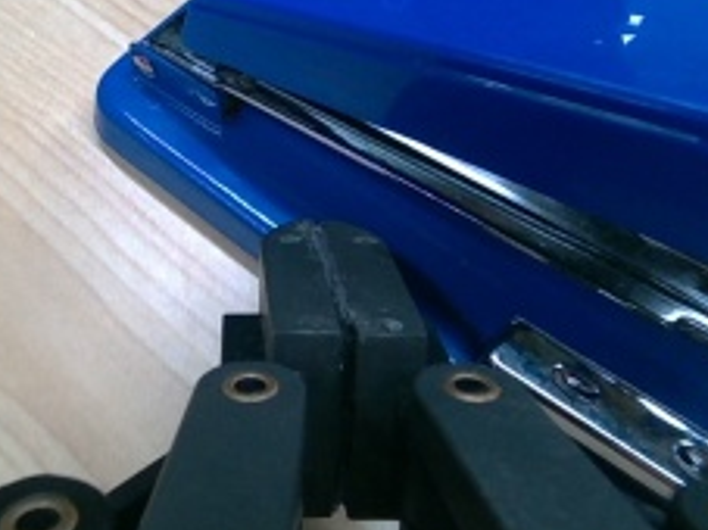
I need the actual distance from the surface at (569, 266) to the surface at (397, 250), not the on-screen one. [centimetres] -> 2.2
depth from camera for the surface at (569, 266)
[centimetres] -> 8.3
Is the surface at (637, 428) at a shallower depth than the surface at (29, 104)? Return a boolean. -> true
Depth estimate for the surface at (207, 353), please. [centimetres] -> 10.9
